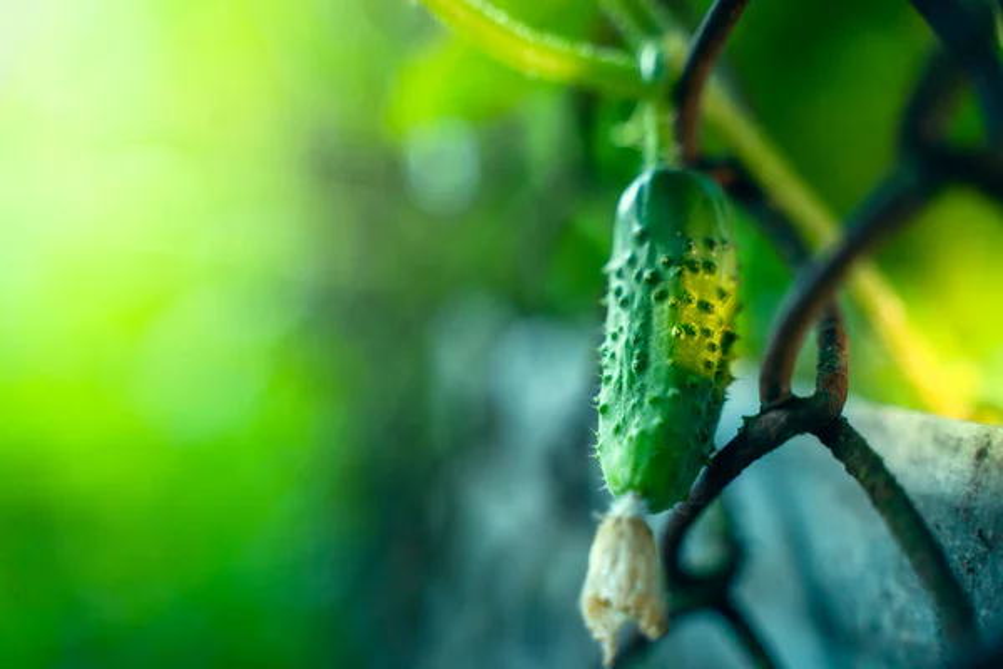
Camera-to-dried yellow petal range? A rough figure will do. Around 0.25 meters.
What's the 3D distance the young green cucumber located at x=666, y=335 to the dried yellow petal located at x=624, y=577? A rough figure will do. About 0.05 meters, straight-line.
Measure the surface at x=701, y=238 to the surface at x=647, y=457, straight line. A rough figure will do. Around 0.05 meters, point to point.
Could you check if the young green cucumber located at x=666, y=335 is closer to the camera than 0.1 meters? True or false? False
